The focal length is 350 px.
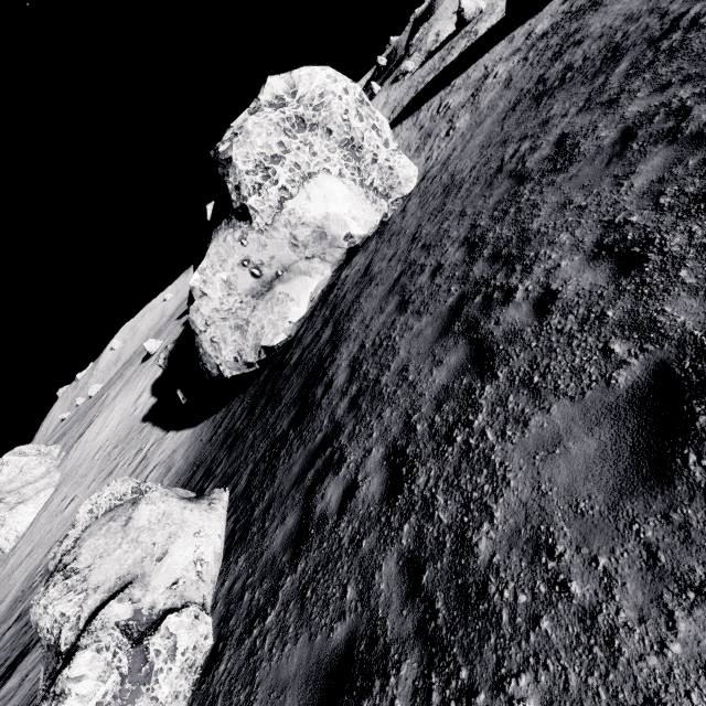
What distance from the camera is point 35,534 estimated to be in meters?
33.0

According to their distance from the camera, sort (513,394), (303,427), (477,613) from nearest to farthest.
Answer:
(477,613) < (513,394) < (303,427)

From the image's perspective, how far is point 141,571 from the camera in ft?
21.0

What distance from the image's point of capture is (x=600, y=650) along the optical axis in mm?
2312

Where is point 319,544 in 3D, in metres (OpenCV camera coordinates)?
(-0.51, 2.90, 5.35)

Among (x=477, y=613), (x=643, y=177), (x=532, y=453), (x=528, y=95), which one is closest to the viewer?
(x=477, y=613)

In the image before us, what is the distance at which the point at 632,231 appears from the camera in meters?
4.66

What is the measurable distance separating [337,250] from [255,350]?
561 cm

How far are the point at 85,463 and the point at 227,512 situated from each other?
38.4 metres

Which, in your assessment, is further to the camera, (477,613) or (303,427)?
(303,427)

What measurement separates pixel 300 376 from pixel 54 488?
43557mm

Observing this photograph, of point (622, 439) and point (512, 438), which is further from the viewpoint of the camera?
point (512, 438)

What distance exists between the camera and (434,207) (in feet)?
41.5

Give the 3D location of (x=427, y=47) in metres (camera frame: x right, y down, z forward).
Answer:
(8.11, -33.24, 38.47)

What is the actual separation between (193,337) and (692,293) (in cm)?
1787

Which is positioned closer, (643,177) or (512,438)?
(512,438)

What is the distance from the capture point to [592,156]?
673 centimetres

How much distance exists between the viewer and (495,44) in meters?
22.7

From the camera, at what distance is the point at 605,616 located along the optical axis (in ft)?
7.89

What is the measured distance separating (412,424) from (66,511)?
39267mm

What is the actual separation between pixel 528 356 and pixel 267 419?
30.5 ft

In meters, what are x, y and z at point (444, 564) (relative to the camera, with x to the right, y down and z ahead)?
(0.92, 2.13, 3.56)

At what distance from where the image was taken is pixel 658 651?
213 centimetres
